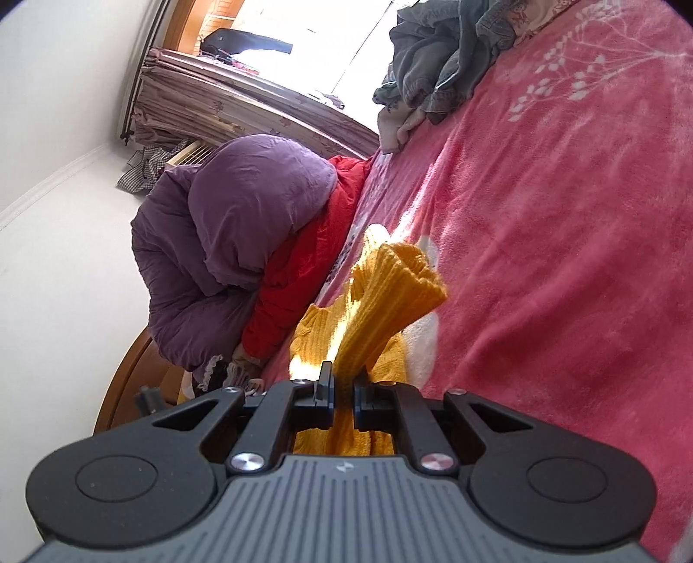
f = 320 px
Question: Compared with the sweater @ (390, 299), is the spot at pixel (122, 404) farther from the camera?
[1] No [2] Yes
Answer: [2]

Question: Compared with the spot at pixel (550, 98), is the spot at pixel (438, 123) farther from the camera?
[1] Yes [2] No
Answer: [1]

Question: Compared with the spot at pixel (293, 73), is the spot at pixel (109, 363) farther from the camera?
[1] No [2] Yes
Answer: [1]

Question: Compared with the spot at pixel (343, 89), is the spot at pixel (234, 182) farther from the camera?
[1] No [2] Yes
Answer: [1]

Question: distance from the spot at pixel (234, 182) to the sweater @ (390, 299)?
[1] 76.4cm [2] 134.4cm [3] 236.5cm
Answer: [1]

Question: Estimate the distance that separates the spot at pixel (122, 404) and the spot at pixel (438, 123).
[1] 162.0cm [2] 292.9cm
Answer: [1]

